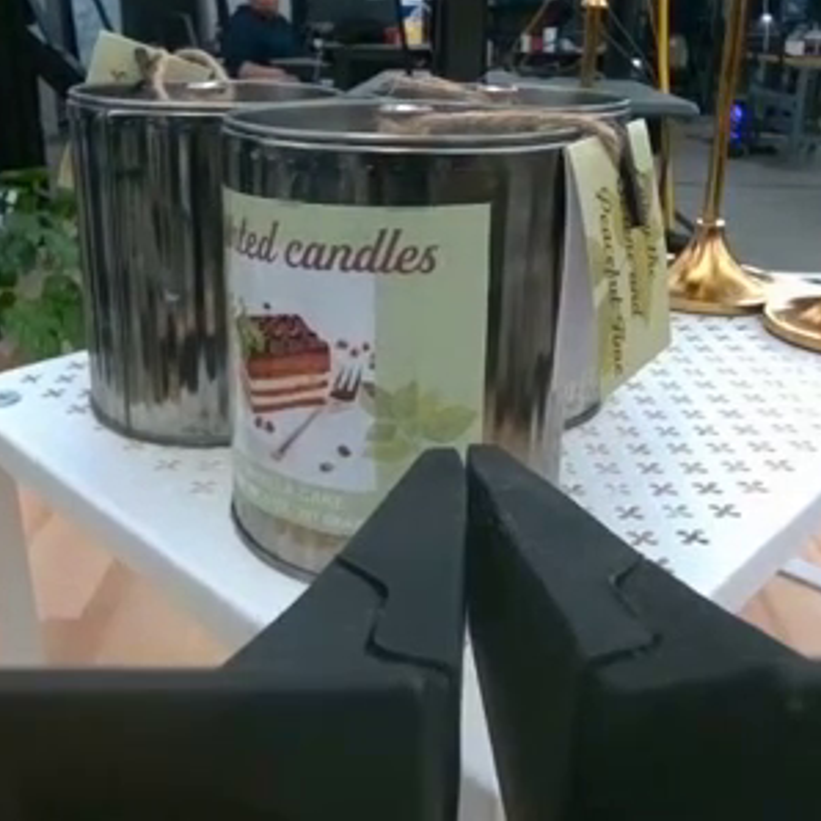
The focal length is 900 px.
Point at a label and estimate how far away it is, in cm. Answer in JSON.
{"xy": [362, 282], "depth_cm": 15.6}
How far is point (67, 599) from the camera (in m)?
0.40
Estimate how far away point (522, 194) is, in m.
0.16
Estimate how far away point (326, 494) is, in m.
0.17
